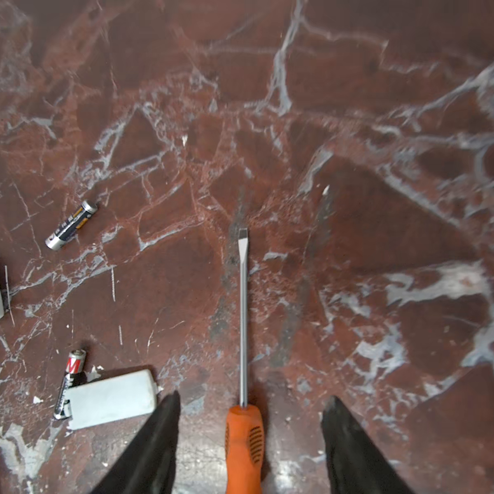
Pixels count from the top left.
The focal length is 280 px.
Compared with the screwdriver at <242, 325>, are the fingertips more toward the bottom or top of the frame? bottom
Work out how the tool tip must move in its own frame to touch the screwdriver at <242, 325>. left: 0.1 cm, down: 2.9 cm, forward: 7.2 cm
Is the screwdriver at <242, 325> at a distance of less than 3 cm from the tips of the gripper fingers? nope
